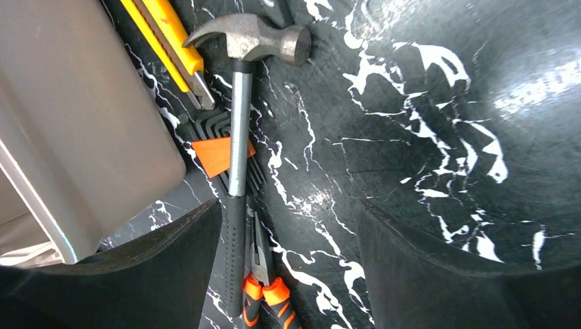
Query: For this image, determine the depth of pixel (502,22). A rough figure will do.
Result: 0.12 meters
Query: Pixel (375,242) closer than 0.3 meters to the lens?
Result: yes
Query: Range to pixel (511,169)? A rough figure will do.
Result: 0.14 meters
